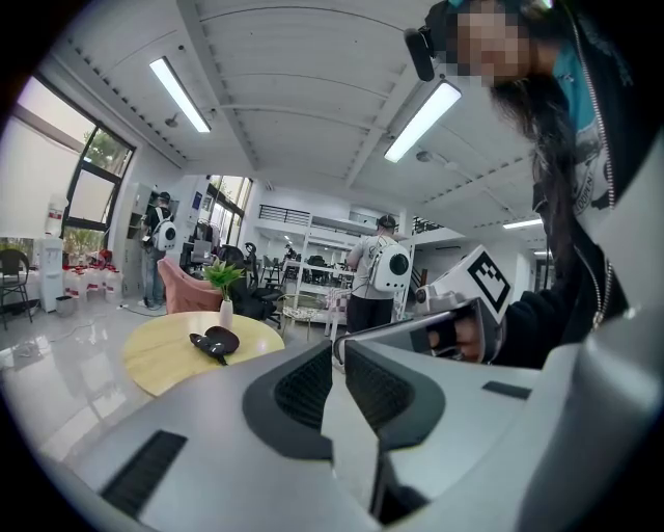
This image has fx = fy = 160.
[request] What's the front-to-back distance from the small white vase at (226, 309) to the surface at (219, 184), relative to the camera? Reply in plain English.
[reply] How much farther the surface at (219, 184) is than the small white vase at (226, 309) from the camera: 3.68 m.
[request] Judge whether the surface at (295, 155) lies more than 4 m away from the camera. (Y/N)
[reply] N.
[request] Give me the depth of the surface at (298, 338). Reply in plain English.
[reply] The camera's distance to the surface at (298, 338) comes out to 2.08 m.
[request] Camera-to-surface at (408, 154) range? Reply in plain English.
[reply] The distance from the camera to the surface at (408, 154) is 1.94 m.
